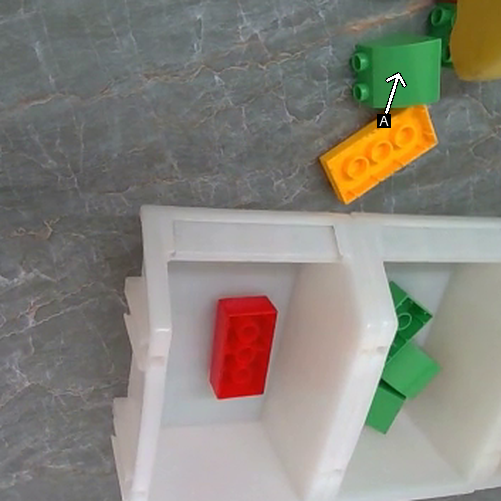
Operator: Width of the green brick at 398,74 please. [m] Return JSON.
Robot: {"value_m": 0.041}
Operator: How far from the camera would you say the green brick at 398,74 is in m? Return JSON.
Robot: {"value_m": 0.282}
